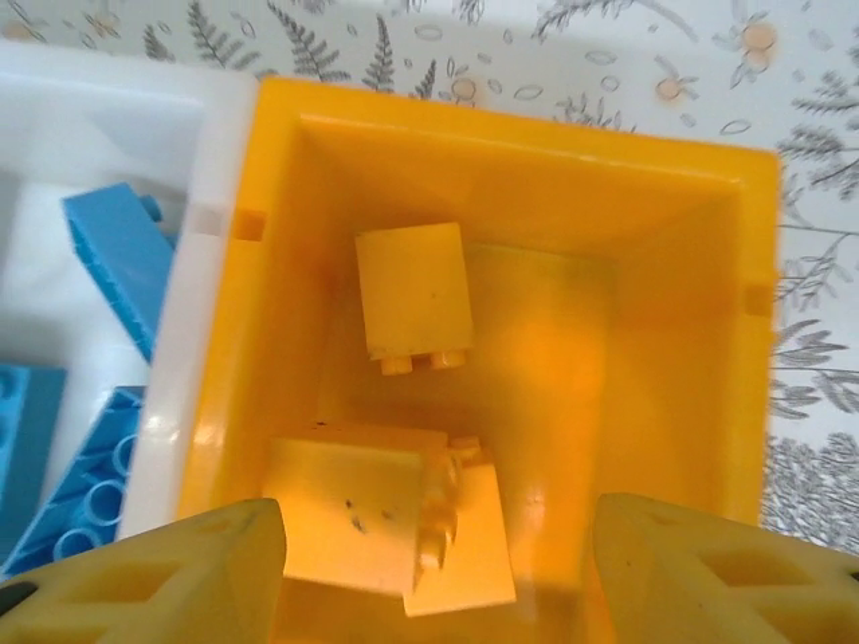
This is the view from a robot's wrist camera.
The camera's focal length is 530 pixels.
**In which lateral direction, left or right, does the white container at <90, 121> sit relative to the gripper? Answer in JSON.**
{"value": "left"}

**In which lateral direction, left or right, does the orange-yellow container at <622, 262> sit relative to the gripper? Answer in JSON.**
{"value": "right"}

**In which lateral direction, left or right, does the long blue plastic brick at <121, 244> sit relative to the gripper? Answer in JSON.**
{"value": "left"}

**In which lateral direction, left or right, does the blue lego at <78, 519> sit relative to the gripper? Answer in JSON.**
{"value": "left"}

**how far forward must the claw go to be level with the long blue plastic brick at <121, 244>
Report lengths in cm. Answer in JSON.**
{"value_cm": 8.1}

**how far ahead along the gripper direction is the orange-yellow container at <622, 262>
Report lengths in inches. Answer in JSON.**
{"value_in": 4.1}

